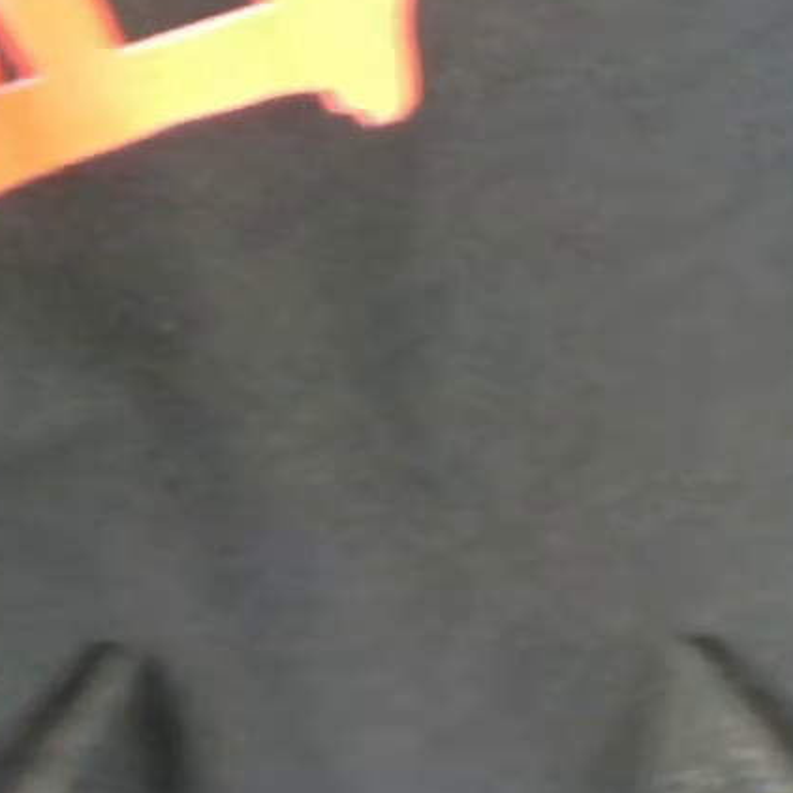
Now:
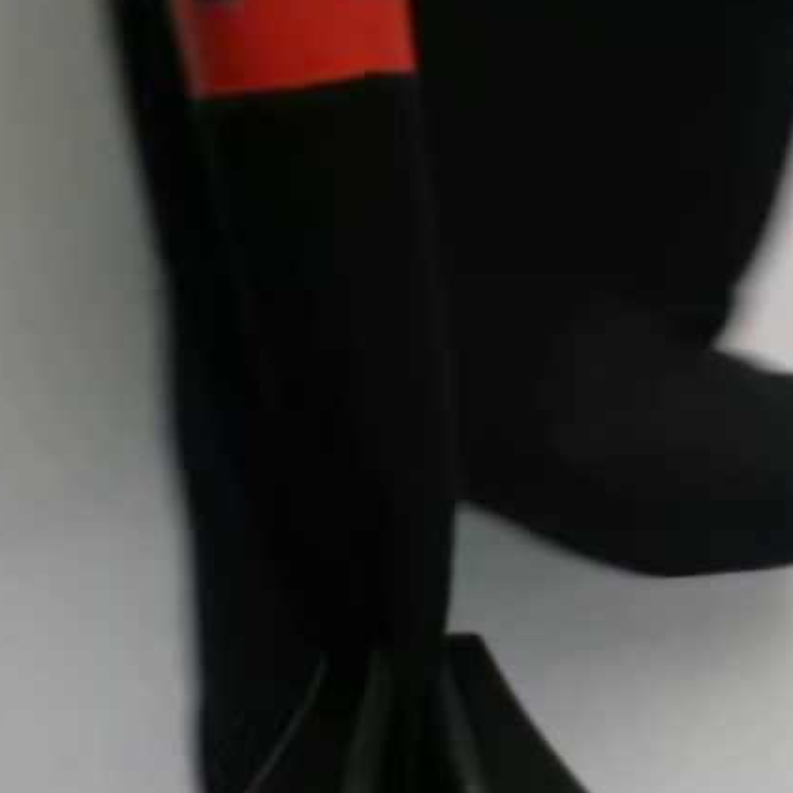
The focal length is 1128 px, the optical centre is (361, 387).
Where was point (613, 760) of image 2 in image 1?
out of view
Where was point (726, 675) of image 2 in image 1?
out of view
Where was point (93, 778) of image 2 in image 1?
out of view
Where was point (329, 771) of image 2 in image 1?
on the gripper
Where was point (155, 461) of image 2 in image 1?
out of view
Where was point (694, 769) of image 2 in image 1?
out of view
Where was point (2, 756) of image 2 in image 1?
out of view
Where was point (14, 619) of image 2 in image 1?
out of view
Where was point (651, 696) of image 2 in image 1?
out of view
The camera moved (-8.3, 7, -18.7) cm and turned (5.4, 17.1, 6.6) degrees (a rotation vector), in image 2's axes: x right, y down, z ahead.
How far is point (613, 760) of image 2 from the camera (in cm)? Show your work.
In image 1: out of view, so can't triangulate
Depth ~ 34.1 cm
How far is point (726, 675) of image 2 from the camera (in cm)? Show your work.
In image 1: out of view, so can't triangulate
Depth ~ 34.5 cm
